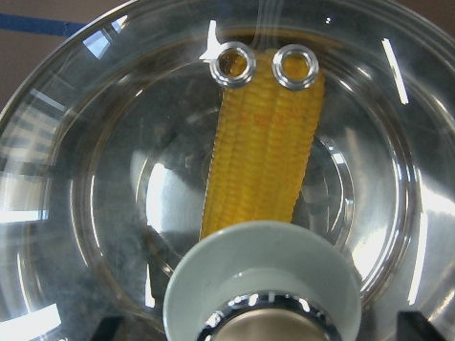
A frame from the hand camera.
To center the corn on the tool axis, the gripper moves 0.01 metres to the right and 0.07 metres up.
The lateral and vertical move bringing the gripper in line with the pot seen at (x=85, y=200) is 0.09 metres to the left and 0.03 metres up.
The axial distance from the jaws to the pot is 0.08 metres.
